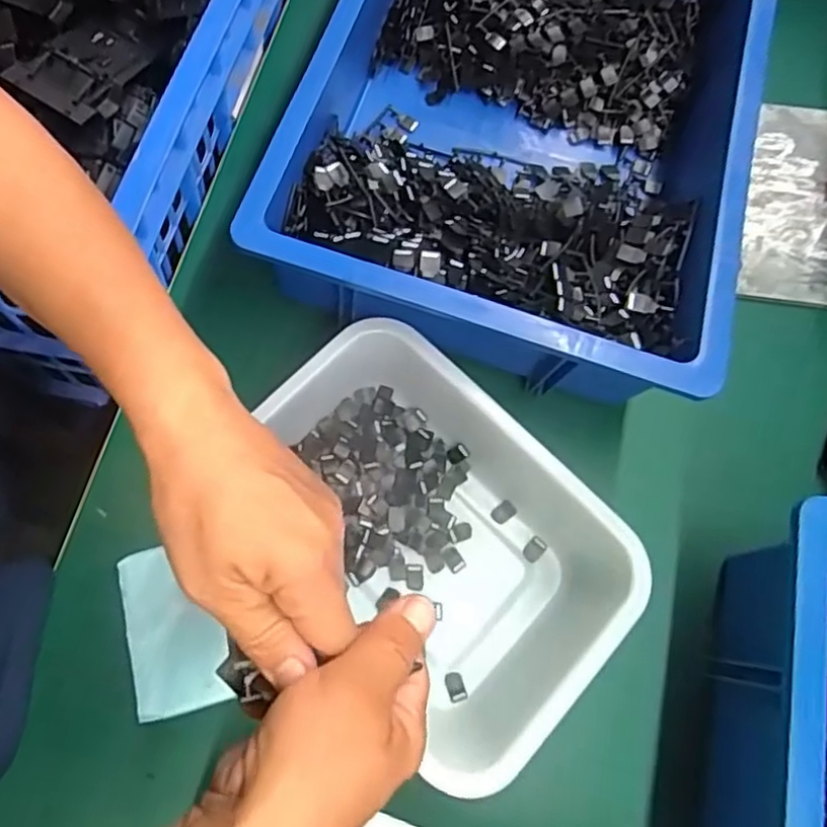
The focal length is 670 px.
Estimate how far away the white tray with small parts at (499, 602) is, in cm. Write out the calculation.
Edges: (259, 405), (578, 700)
True span ~ 28.4 cm
Span in pixels = sqrt((578 - 259)**2 + (700 - 405)**2) = 434 px
Depth = focal length * true span / span in pixels = 670 * 28.4 / 434 = 43.8 cm
